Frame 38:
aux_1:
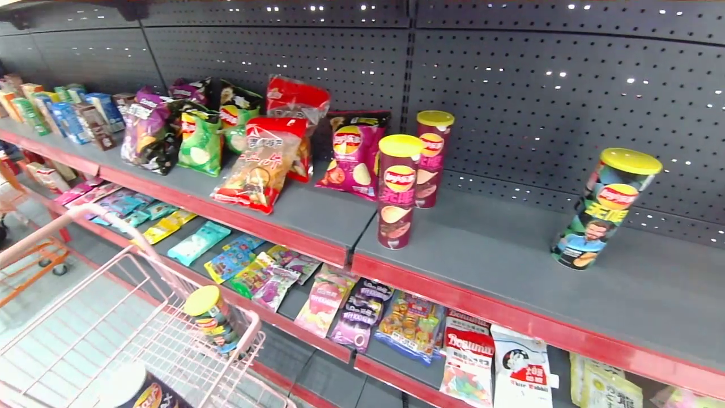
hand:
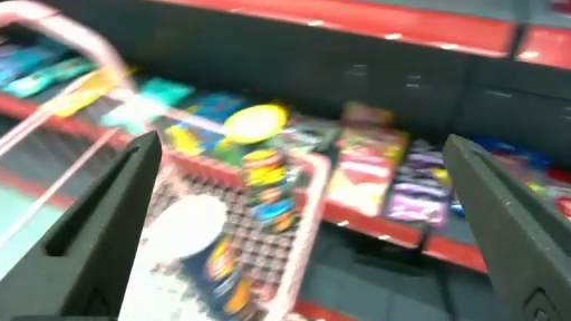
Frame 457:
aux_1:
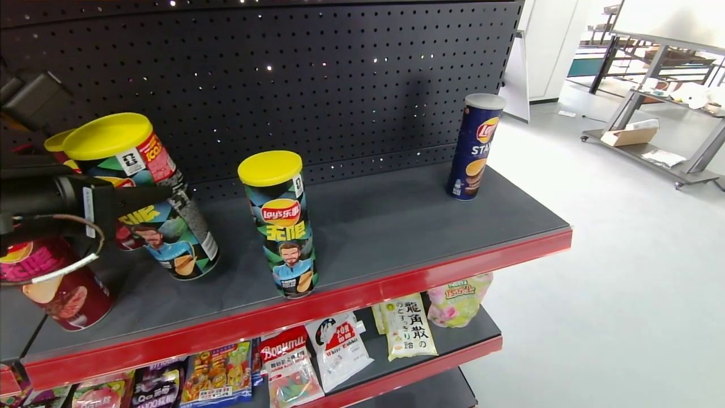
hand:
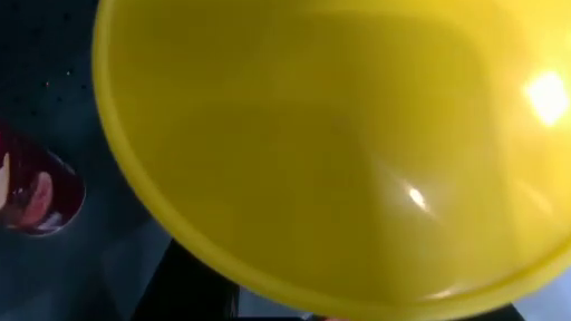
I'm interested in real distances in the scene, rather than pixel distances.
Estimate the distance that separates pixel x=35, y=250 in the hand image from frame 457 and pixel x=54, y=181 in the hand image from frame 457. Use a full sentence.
The actual distance between pixel x=35, y=250 in the hand image from frame 457 and pixel x=54, y=181 in the hand image from frame 457 is close to 7.1 cm.

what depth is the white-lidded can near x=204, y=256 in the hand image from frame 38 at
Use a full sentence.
The distance between the lens and the white-lidded can near x=204, y=256 in the hand image from frame 38 is 34.5 cm.

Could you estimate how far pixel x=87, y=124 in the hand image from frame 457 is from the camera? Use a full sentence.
Pixel x=87, y=124 in the hand image from frame 457 appears at a camera distance of 34.7 cm.

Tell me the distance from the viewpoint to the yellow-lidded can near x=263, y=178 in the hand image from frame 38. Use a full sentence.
The camera sees the yellow-lidded can near x=263, y=178 in the hand image from frame 38 at a depth of 49.9 cm.

